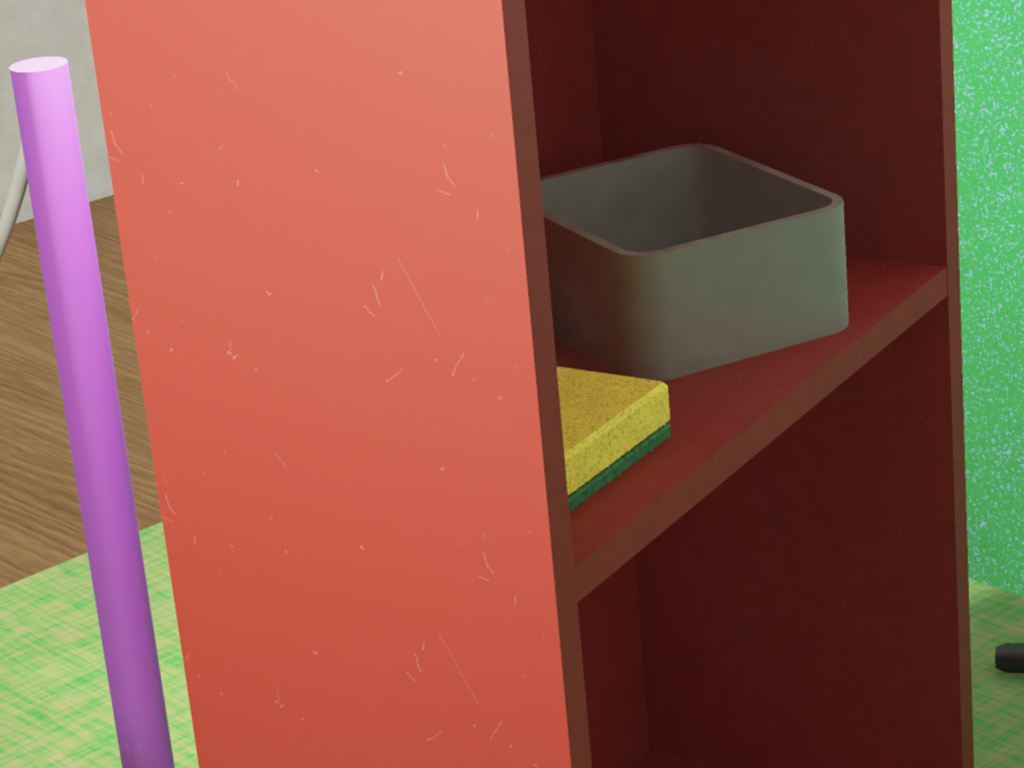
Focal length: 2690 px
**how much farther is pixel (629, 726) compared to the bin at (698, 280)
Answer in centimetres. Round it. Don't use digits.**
twenty-nine centimetres

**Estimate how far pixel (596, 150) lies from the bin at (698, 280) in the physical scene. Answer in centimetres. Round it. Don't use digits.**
twenty centimetres

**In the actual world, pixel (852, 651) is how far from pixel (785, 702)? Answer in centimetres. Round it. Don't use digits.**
six centimetres

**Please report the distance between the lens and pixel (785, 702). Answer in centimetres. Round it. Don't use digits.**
one hundred forty-one centimetres

